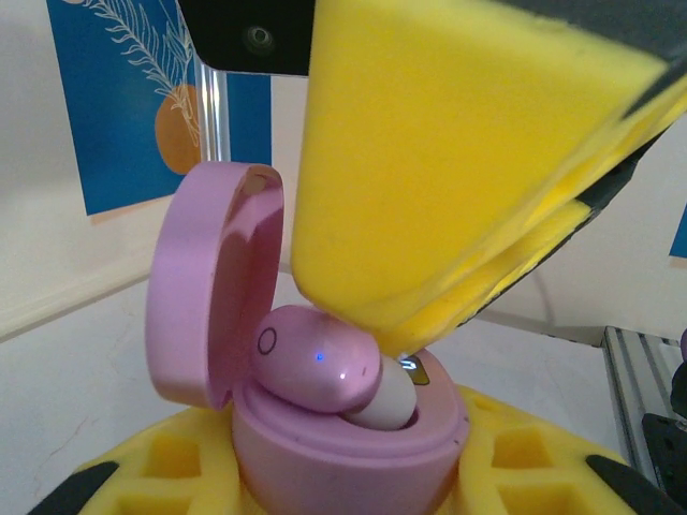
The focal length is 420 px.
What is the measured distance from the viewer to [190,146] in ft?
2.623

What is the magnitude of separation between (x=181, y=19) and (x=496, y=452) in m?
0.848

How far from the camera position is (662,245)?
58.1 centimetres

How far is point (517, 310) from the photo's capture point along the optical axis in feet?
2.281

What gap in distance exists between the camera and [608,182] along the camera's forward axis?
0.294 feet

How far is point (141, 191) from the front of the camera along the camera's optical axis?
2.347ft

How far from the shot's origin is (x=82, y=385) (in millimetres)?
465

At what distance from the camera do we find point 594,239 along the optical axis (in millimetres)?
615

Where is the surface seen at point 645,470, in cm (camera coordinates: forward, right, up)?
(38.5, 27.8, -19.7)

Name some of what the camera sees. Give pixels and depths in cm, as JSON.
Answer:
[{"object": "pink earbud", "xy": [317, 359], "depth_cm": 5.8}, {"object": "pink charging case", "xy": [344, 451], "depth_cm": 5.3}]

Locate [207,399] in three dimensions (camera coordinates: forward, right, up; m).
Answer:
(0.061, -0.020, -0.021)

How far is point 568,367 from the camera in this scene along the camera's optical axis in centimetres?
54.0

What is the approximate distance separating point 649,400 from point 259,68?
1.847 feet

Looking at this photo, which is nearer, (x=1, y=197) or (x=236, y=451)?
(x=236, y=451)

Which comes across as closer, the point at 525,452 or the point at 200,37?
the point at 525,452

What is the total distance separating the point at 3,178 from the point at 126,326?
239 mm

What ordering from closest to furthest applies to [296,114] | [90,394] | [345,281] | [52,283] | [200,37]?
[345,281] → [200,37] → [90,394] → [52,283] → [296,114]

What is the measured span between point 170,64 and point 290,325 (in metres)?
0.796
